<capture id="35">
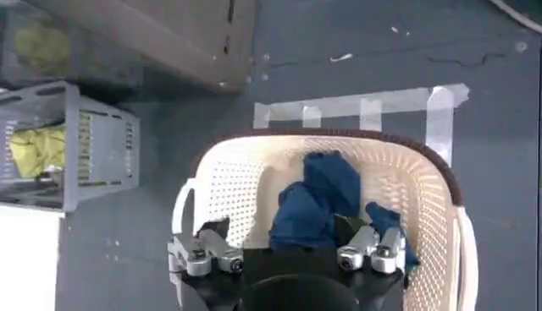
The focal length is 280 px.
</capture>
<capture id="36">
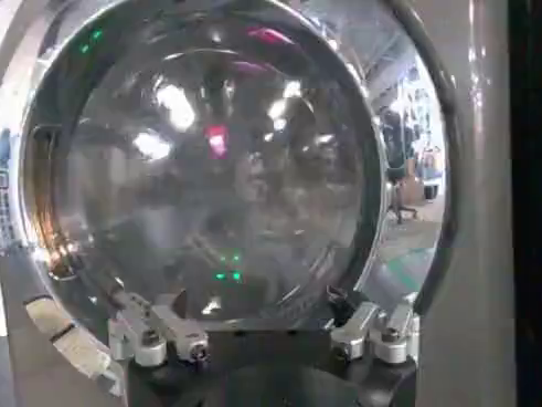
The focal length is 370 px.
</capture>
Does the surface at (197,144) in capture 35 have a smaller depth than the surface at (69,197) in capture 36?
no

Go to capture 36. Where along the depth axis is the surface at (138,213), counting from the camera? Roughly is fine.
49 cm

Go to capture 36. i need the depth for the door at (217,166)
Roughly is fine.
47 cm

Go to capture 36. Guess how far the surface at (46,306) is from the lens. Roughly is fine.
45 cm

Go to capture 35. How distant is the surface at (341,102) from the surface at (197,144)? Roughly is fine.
39 cm

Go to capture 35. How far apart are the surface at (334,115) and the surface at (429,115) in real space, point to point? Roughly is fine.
18 cm

